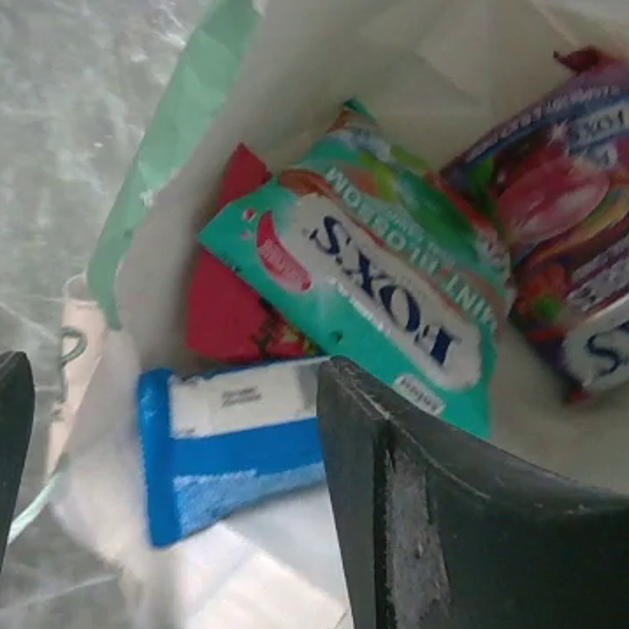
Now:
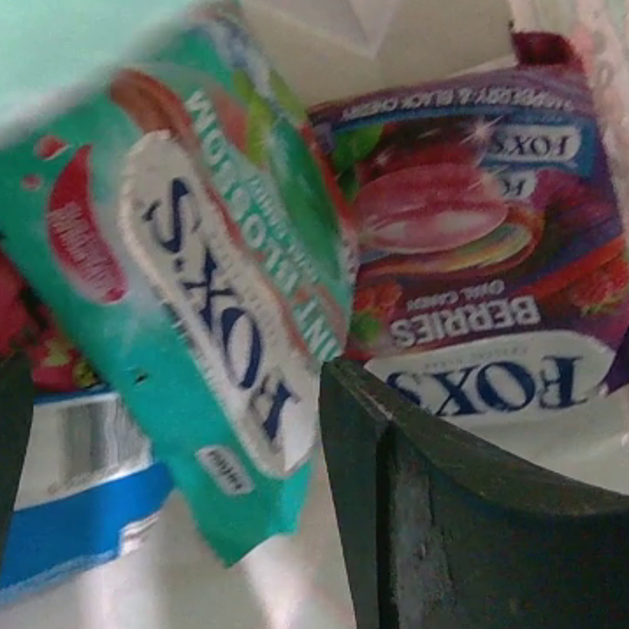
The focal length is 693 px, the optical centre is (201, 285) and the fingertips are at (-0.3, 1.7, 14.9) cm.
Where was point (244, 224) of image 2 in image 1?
[387, 237]
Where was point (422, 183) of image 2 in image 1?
[536, 183]
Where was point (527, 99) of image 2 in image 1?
[580, 97]
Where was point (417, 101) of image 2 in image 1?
[509, 130]
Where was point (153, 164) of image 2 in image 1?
[310, 210]
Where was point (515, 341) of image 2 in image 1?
out of view
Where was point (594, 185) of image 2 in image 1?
out of view
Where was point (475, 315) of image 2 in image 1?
[628, 266]
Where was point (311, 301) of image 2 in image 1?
[454, 276]
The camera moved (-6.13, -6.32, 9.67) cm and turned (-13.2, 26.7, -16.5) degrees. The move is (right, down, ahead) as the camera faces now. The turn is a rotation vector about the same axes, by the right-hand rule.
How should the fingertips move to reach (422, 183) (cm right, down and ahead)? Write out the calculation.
Match in image 1: (536, 183)
Lens distortion: small
With the camera's turn undone = (536, 183) rotated by (13.2, -26.7, 16.5) degrees = (236, 83)
Parallax in x = 236 - 422 = -186 px
Pixels from centre = 236 - 201 = 35 px
Depth = (focal length × move right - pixels from centre × move ahead) / parallax = (693 × (-6.13) - 35 × 9.67) / (-186) = (-4248.09 - 338.45) / (-186) = -4586.54 / (-186) = 24.7 cm
Right of the camera = (x - centre x) × depth / focal length = (422 - 201) × 24.7 / 693 = 7.9 cm
Down from the camera = (y - centre y) × depth / focal length = (183 - 285) × 24.7 / 693 = -3.6 cm
From the fingertips = (right, down, depth) - fingertips = (7.9, -3.6, 24.7) - (-0.3, 1.7, 14.9) = (8.2, -5.3, 9.8) cm
Is that point where the fingertips would close? no
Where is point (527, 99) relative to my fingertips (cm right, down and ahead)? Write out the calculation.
Match in image 1: (580, 97)
Lens distortion: small
With the camera's turn undone = (580, 97) rotated by (13.2, -26.7, 16.5) degrees = (296, 20)
Parallax in x = 296 - 527 = -231 px
Pixels from centre = 296 - 201 = 95 px
Depth = (focal length × move right - pixels from centre × move ahead) / parallax = (693 × (-6.13) - 95 × 9.67) / (-231) = (-4248.09 - 918.65) / (-231) = -5166.74 / (-231) = 22.4 cm
Right of the camera ≈ 10.7 cm
Down from the camera ≈ -6.1 cm
From the fingertips = (right, down, depth) - fingertips = (10.7, -6.1, 22.4) - (-0.3, 1.7, 14.9) = (11.0, -7.8, 7.5) cm
Is that point where the fingertips would close? no
